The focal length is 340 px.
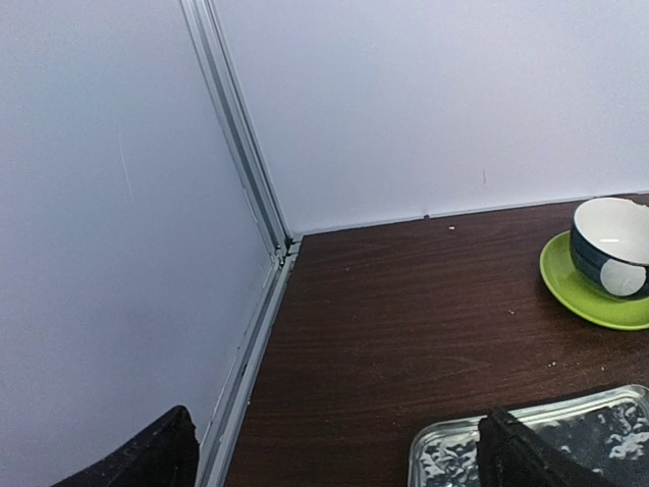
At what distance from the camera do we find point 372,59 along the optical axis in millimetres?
384

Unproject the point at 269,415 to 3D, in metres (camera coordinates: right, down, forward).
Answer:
(-0.046, 0.139, 0.253)

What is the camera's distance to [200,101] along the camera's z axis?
1.225 feet

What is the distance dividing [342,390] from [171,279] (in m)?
0.179

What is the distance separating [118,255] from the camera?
23.0 centimetres

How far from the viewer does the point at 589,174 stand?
1.309 ft

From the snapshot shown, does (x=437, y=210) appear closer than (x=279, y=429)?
No

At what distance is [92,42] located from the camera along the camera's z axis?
20.5 cm

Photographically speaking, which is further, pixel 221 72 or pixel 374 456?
pixel 221 72

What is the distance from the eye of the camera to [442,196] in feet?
1.515

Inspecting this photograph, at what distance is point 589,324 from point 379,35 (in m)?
0.391

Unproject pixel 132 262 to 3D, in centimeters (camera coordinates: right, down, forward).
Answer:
(-15.3, 1.4, 24.5)

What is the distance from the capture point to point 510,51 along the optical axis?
0.346m

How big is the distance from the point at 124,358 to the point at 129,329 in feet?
0.074

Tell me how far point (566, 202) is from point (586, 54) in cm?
21.2

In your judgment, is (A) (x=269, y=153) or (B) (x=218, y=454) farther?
(A) (x=269, y=153)

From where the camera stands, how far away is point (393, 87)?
39.8cm

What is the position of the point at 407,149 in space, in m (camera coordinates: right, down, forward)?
(0.109, -0.126, 0.436)

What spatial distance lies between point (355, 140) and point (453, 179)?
147 mm

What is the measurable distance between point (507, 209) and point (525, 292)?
6.74 inches

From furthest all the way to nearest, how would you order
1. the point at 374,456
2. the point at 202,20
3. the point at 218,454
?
the point at 202,20 → the point at 218,454 → the point at 374,456

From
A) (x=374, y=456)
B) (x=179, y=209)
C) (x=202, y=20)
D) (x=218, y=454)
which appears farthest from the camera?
(x=202, y=20)

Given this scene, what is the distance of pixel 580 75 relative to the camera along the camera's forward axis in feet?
1.104
